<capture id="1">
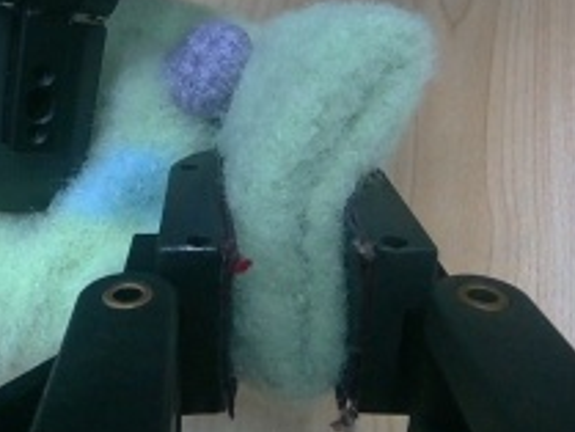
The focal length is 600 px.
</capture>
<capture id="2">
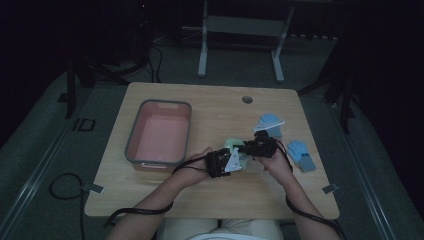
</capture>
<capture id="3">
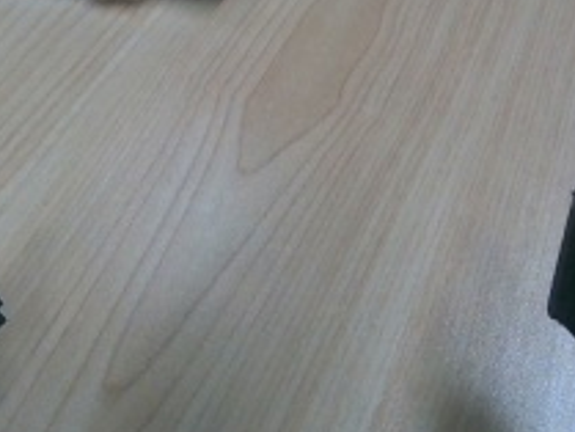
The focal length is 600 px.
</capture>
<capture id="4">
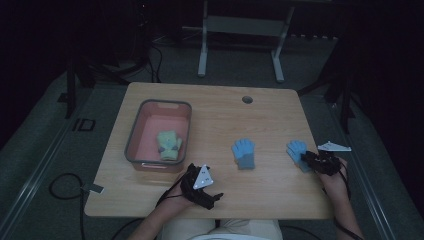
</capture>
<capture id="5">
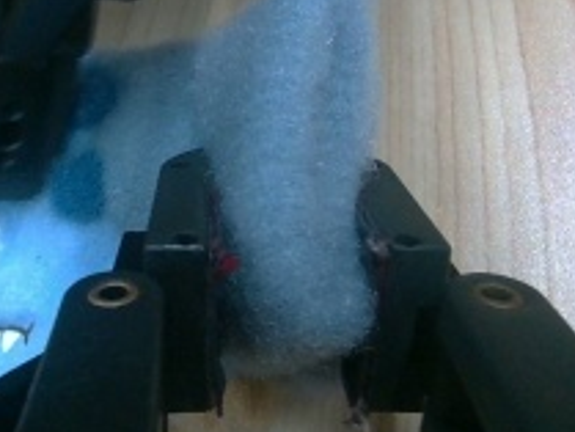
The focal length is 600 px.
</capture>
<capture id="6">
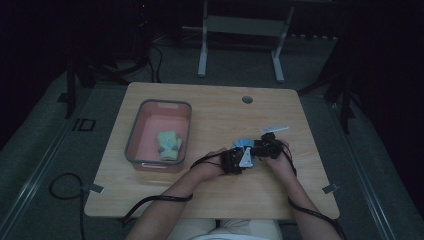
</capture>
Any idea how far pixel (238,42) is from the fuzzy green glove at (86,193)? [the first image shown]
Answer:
3.5 centimetres
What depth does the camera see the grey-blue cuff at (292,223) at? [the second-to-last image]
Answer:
8.0 centimetres
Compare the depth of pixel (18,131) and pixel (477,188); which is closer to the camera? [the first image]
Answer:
Pixel (18,131)
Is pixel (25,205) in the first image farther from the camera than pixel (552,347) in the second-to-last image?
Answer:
Yes
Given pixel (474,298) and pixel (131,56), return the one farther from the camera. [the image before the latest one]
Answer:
Pixel (131,56)
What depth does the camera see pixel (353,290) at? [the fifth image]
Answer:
7.9 centimetres
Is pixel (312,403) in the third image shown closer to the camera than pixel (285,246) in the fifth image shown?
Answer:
No
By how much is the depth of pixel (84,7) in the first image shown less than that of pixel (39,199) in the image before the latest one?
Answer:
2.7 centimetres
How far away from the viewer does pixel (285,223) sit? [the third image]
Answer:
13.6 centimetres
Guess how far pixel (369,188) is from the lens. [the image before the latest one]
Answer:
8.8 centimetres
